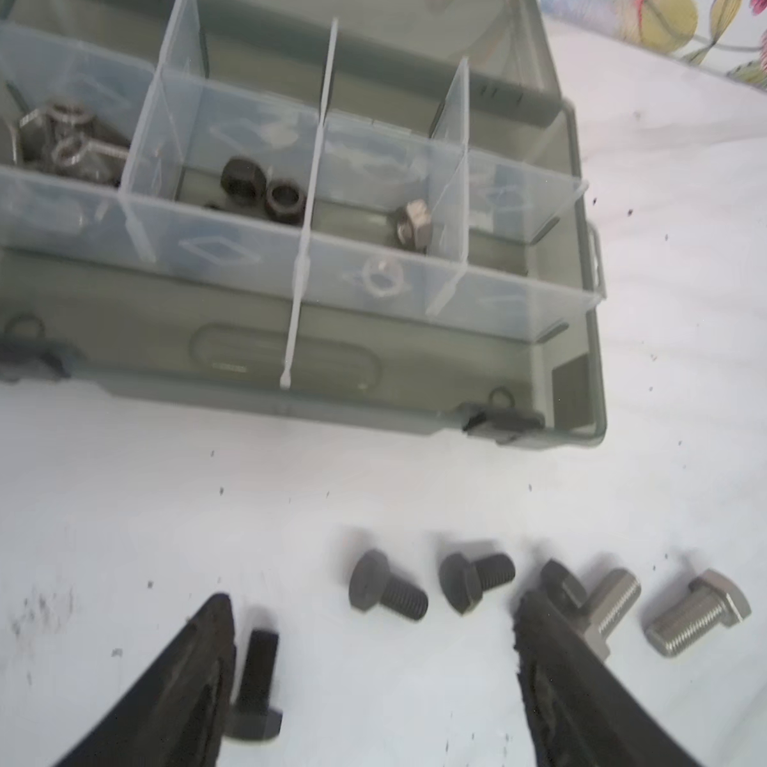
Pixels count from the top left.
Operator: If the silver screw at (718, 603) were pushed straight toward the black hex screw at (377, 587), which way would it move from the camera's view, left or right?
Robot: Left
Operator: Would the centre of the photo get closer to the silver screw at (718, 603) if the silver screw at (718, 603) were nudged slightly leftward?
Robot: Yes
